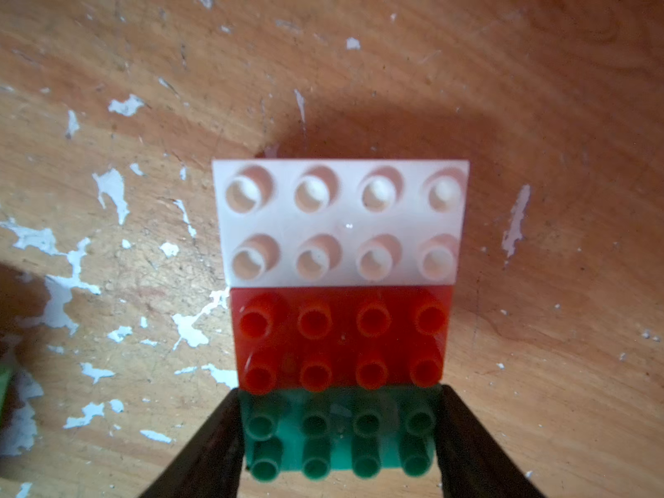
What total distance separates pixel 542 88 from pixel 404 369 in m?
0.11

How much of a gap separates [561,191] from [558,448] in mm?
131

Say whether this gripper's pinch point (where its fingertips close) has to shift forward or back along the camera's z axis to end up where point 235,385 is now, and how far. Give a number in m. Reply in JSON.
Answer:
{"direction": "forward", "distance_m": 0.034}

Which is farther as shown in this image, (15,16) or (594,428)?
(594,428)

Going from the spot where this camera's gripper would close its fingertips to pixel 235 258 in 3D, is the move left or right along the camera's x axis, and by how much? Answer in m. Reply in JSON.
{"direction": "left", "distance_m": 0.030}

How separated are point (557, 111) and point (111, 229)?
0.569 feet

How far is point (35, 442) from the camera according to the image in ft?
0.45

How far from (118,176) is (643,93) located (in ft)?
0.65

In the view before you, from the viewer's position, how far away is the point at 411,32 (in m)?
0.09

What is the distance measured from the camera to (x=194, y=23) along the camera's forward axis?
0.300 feet

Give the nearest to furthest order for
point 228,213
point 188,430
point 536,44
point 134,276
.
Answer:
point 228,213 → point 536,44 → point 134,276 → point 188,430

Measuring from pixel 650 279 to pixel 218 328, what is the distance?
194 mm

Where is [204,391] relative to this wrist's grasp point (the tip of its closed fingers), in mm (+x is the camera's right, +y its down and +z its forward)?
(-62, 11, 34)

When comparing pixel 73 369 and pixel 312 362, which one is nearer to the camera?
pixel 312 362

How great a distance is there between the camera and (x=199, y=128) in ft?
0.33

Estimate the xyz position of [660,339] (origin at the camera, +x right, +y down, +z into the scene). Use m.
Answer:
(0.159, 0.041, 0.130)

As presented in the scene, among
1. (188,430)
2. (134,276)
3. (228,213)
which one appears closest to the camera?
(228,213)

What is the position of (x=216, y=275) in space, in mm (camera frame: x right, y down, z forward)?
(-47, 10, 115)

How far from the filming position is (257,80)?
9.6cm

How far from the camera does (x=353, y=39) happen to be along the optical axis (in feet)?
0.30

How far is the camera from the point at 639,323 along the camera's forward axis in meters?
0.13

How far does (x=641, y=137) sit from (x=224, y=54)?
0.16m

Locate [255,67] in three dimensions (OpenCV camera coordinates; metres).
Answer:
(-0.026, -0.058, 0.095)

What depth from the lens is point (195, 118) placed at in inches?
3.90

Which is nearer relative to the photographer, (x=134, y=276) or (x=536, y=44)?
(x=536, y=44)

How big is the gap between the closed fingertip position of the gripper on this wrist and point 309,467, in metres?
0.02

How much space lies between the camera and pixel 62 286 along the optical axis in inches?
4.53
